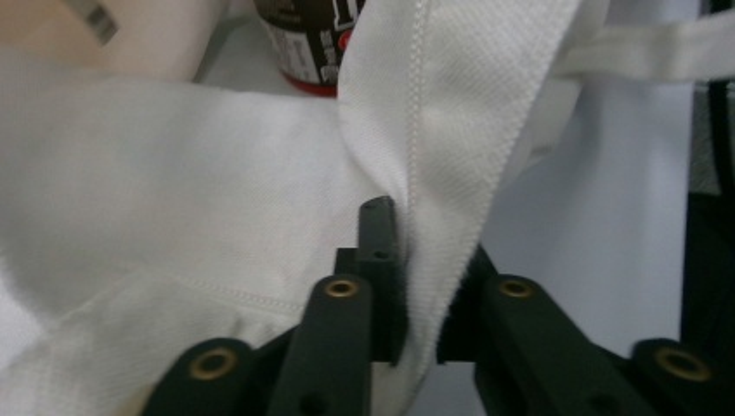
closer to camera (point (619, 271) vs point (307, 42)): Point (619, 271)
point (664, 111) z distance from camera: 151mm
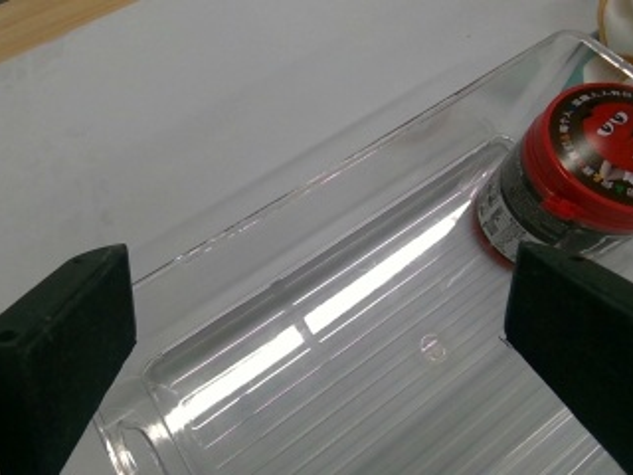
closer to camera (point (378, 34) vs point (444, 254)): Point (444, 254)
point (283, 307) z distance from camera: 222mm
